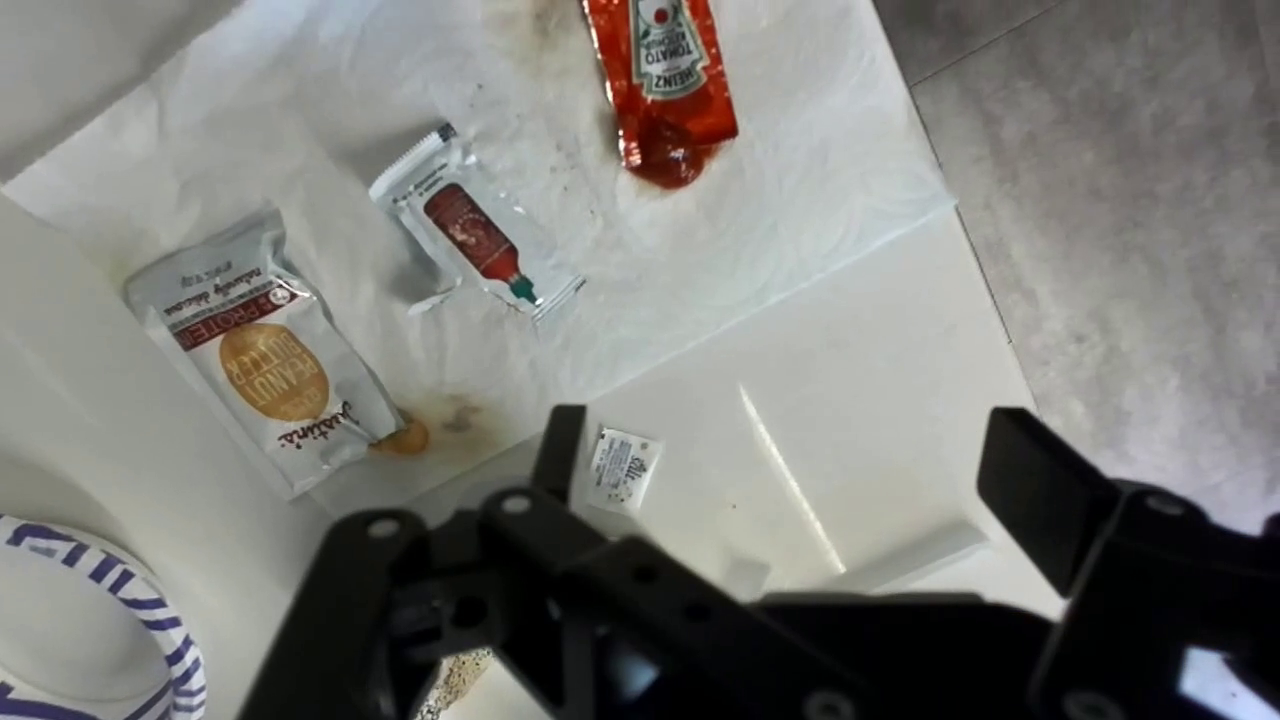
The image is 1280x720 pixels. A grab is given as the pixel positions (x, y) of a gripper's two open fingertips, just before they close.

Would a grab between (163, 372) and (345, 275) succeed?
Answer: Yes

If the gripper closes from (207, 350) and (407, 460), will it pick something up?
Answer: No

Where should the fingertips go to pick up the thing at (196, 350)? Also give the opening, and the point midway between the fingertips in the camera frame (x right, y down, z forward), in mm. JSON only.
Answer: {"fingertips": [[163, 371], [354, 291]], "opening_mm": 86, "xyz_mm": [-148, -12, 280]}

